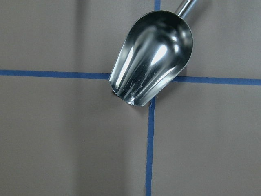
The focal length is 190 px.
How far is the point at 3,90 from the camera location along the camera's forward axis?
0.332m

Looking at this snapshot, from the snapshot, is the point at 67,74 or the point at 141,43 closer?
the point at 141,43

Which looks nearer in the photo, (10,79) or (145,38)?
(145,38)

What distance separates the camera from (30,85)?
32.9 centimetres

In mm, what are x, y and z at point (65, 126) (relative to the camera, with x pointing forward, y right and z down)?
(324, -113, 50)

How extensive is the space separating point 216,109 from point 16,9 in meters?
0.386

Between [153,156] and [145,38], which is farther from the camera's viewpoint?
[153,156]

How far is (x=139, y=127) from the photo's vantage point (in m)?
0.315

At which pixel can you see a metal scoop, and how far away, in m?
(152, 56), 0.290 m

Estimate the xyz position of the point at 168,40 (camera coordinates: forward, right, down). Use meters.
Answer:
(0.284, 0.056, -0.085)

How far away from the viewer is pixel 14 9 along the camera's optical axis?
33.3 cm

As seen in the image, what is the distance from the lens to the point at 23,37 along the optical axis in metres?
0.331

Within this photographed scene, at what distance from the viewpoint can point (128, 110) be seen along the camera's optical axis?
0.317m

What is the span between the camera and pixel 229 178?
305 millimetres

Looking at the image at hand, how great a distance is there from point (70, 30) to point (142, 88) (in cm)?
16.1

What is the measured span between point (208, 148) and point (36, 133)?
0.292 m

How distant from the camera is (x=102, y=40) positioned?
321 mm

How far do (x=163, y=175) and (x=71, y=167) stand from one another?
15.7 centimetres
